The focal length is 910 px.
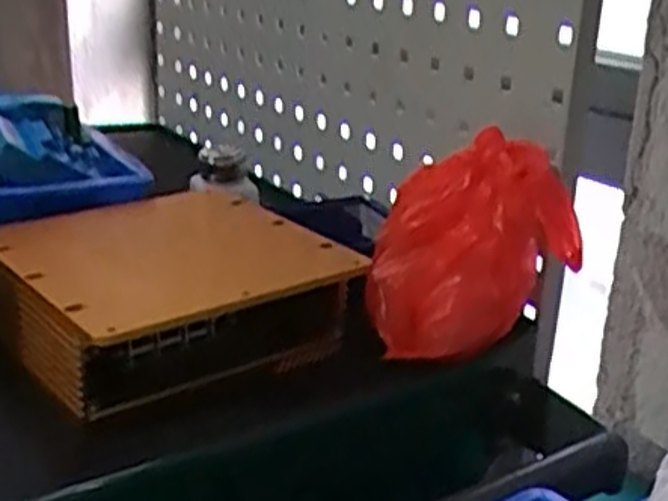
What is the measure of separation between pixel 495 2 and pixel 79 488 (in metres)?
0.395

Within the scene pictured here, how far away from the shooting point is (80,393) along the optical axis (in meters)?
0.472

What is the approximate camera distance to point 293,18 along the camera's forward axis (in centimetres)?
77.6

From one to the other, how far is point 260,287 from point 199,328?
41 millimetres

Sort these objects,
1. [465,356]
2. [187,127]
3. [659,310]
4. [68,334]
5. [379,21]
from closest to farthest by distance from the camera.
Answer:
[68,334]
[465,356]
[659,310]
[379,21]
[187,127]

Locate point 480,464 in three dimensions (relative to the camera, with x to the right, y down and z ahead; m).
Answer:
(0.098, 0.143, 0.610)

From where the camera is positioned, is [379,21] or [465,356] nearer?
[465,356]

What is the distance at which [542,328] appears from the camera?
622 millimetres

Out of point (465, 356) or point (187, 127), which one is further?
point (187, 127)

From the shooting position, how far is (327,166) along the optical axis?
2.613 feet

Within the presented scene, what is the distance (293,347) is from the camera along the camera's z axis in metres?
0.562

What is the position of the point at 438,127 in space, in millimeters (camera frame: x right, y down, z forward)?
(78, -92, 682)

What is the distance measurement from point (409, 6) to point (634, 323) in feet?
0.922

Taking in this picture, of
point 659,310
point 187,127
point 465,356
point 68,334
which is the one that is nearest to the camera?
point 68,334

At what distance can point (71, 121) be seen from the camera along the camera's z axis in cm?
65.3

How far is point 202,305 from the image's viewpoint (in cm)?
48.7

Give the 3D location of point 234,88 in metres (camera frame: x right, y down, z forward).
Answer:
(-0.094, -0.154, 0.867)

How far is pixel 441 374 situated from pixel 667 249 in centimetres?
18.8

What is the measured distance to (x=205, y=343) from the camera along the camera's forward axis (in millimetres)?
508

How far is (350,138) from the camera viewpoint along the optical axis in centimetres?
75.8

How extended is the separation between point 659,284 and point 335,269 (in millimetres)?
239

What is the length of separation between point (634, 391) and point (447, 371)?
186 mm

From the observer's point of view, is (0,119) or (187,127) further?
(187,127)
